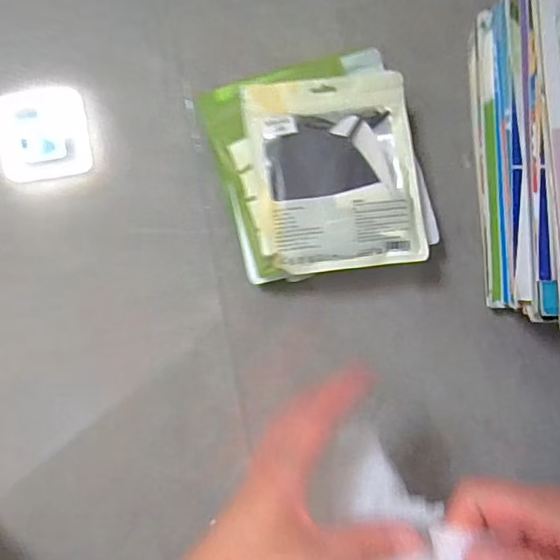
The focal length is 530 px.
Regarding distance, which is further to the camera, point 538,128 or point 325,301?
point 325,301

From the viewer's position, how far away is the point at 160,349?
22.59 inches

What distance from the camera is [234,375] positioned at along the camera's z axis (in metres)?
0.568

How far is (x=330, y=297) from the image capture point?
57.0cm

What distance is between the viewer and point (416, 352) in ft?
1.880

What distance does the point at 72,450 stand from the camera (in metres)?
0.574

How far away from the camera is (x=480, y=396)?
0.573m

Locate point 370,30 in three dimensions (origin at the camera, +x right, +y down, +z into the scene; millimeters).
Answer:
(98, -272, 581)

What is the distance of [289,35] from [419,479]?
0.494 metres

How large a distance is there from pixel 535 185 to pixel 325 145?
19.1 cm

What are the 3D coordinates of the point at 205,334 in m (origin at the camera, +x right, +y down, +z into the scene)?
(-0.080, 0.059, 0.570)

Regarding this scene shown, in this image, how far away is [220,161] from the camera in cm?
54.3

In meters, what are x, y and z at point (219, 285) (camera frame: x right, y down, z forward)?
(-0.065, 0.006, 0.569)

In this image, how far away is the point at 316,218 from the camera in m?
0.492

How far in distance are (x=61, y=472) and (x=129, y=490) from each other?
0.077 metres

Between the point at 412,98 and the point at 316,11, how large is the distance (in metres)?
0.139

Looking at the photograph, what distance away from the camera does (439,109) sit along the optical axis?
0.583 metres

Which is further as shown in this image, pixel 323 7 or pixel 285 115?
pixel 323 7

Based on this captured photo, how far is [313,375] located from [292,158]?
0.228 m

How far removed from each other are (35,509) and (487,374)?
50.3 cm
